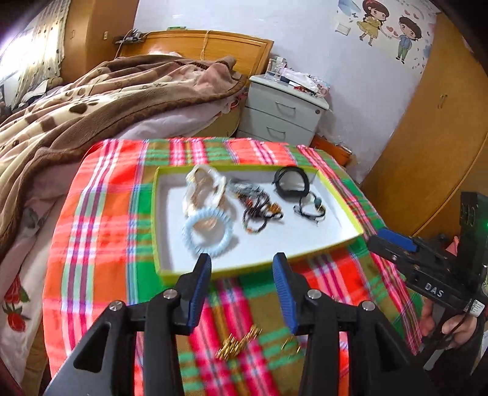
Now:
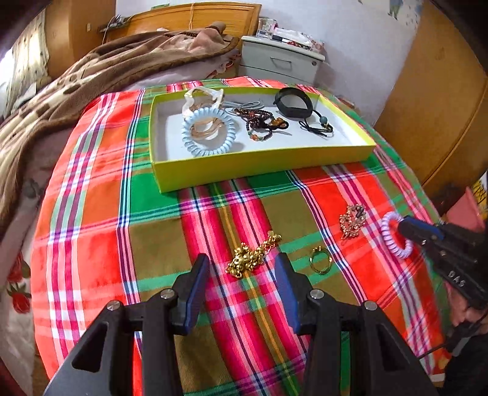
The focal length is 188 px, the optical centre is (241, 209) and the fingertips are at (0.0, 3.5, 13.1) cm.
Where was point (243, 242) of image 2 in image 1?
[231, 333]
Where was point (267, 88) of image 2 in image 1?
[268, 163]
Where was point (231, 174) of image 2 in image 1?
[224, 277]
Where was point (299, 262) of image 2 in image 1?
[273, 349]
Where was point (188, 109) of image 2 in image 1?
[189, 200]
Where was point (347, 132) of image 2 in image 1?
[338, 212]
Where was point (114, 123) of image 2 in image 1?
[116, 186]
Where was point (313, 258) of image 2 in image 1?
[285, 346]
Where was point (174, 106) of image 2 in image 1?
[176, 178]
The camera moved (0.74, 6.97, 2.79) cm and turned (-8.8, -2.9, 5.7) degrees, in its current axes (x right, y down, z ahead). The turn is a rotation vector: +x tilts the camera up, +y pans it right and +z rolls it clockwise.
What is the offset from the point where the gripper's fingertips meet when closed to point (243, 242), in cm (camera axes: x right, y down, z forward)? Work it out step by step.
In image 1: (231, 333)
Lens distortion: too large to triangulate
Depth by eye ≈ 13.7 cm
Right of the camera = (x − centre x) × depth / focal length = (243 − 241) × 13.7 / 188 = 0.1 cm
Down from the camera = (y − centre y) × depth / focal length = (242 − 209) × 13.7 / 188 = 2.4 cm
From the fingertips = (right, down, depth) − fingertips = (0.1, 2.4, 13.7) − (0.0, 3.5, 13.1) = (0.1, -1.1, 0.6) cm
If I closed now, would that point be between the fingertips? maybe
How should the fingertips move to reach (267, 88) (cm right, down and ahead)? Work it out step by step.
In image 1: (268, 163)
Lens distortion: too large to triangulate
Depth by eye ≈ 24.3 cm
Right of the camera ≈ 4.0 cm
Down from the camera ≈ -18.6 cm
From the fingertips = (right, down, depth) − fingertips = (4.0, -18.6, 24.3) − (0.0, 3.5, 13.1) = (4.0, -22.1, 11.2) cm
If I closed now, would that point be between the fingertips? no
